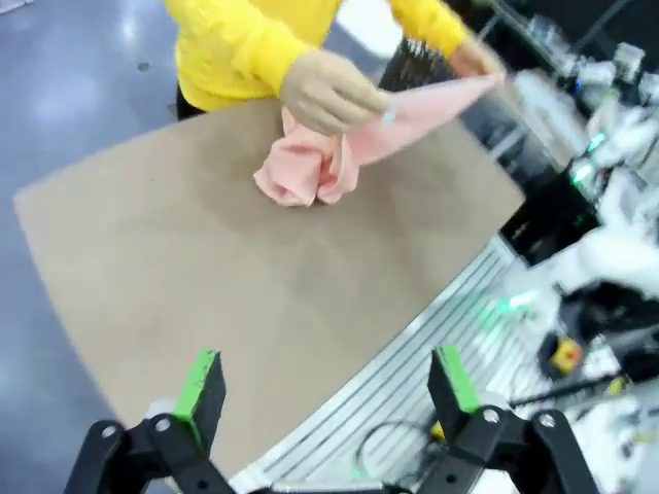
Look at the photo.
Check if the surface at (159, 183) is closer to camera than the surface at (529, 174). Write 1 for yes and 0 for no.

1

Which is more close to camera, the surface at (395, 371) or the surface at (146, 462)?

the surface at (146, 462)

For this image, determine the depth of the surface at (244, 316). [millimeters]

roughly 587 mm

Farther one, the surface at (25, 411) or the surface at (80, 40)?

the surface at (80, 40)

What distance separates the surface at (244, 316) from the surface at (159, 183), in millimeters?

roughly 287 mm

